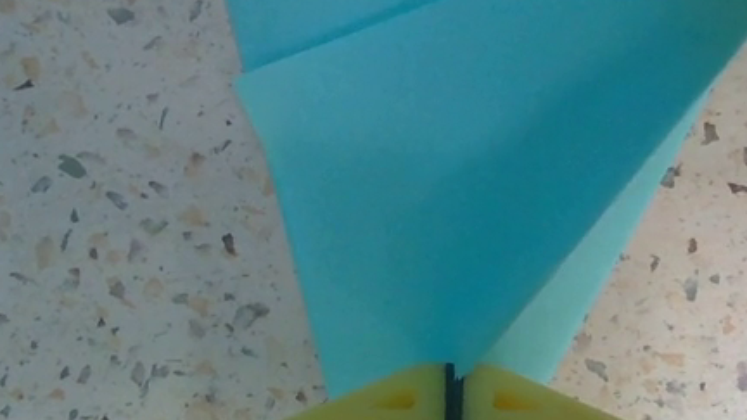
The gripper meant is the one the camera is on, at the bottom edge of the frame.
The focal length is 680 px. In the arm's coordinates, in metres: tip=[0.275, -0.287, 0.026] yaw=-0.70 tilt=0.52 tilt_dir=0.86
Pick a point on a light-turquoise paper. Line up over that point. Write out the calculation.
Light-turquoise paper: at (483, 66)
Where the gripper would land: (455, 372)
Gap right in the image ~ 0.004 m
Gap up in the image ~ 0.049 m
Image right, in the arm's axes = (cos(yaw), sin(yaw)) = (cos(-0.70), sin(-0.70)) = (0.765, -0.644)
Image up, in the arm's axes = (-sin(yaw), cos(yaw)) = (0.644, 0.765)
Move = gap right * image right + gap up * image up = 0.004 * (0.765, -0.644) + 0.049 * (0.644, 0.765) = (0.035, 0.035) m
Target = tip + move = (0.275, -0.287) + (0.035, 0.035) = (0.310, -0.252) m
Length of the move = sqrt(0.035**2 + 0.035**2) = 0.049 m
Lined up before the move (within 0.02 m)? 0.049 >= 0.02, so no
